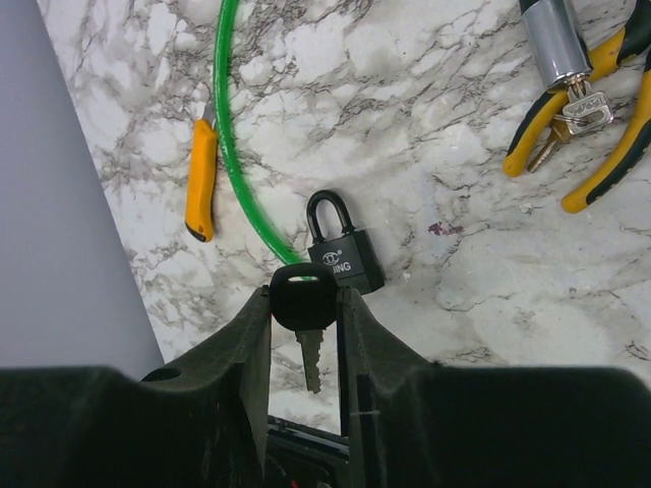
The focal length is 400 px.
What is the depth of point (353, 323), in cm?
10.6
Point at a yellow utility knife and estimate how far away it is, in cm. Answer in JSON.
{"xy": [204, 139], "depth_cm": 38.6}
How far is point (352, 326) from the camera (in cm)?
10.4
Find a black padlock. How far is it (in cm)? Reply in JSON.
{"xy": [349, 254], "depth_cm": 30.5}
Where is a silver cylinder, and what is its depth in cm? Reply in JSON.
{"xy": [552, 27], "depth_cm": 18.1}
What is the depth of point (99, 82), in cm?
51.4
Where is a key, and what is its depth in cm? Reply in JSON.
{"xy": [310, 340], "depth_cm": 15.9}
